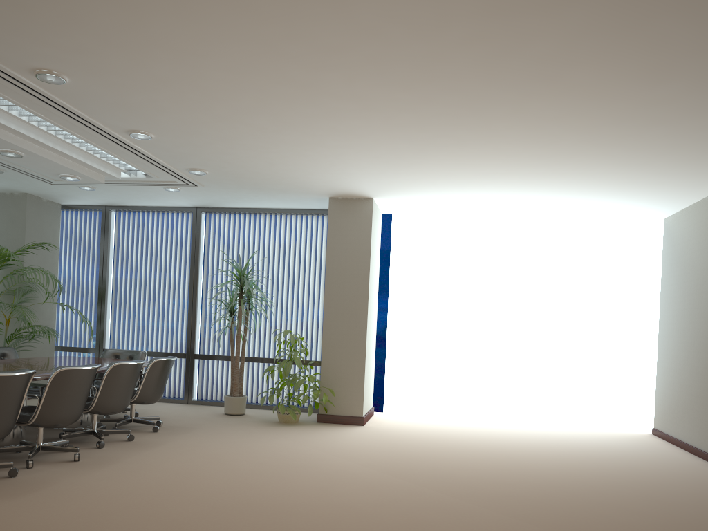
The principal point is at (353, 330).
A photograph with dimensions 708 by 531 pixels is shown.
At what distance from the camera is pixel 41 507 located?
4080 mm

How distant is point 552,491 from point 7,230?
8.24 meters

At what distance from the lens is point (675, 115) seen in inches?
184

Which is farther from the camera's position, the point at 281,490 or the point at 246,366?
the point at 246,366

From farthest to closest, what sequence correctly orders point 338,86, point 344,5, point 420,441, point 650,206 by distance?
point 650,206
point 420,441
point 338,86
point 344,5

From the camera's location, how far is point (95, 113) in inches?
207

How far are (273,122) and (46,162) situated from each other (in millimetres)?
2681

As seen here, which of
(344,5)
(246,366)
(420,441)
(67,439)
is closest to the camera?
(344,5)

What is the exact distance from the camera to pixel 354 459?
19.8 ft

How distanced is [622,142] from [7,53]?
4.88 metres

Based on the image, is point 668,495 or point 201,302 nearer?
point 668,495

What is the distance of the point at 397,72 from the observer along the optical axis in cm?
414

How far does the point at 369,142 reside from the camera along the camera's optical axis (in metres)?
5.72

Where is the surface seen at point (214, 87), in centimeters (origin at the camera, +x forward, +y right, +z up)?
(455, -104, 181)

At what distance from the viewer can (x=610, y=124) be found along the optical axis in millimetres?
4942

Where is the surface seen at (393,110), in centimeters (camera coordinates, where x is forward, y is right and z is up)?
(486, 32, 175)

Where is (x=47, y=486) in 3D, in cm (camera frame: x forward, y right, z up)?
(458, -230, -117)

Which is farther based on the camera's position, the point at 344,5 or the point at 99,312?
the point at 99,312

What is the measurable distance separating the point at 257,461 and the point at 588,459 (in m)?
3.55

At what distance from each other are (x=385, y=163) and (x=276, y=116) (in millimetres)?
1621

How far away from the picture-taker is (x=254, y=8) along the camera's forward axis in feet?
11.1

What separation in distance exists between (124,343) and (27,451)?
4.18 meters

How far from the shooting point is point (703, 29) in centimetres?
338
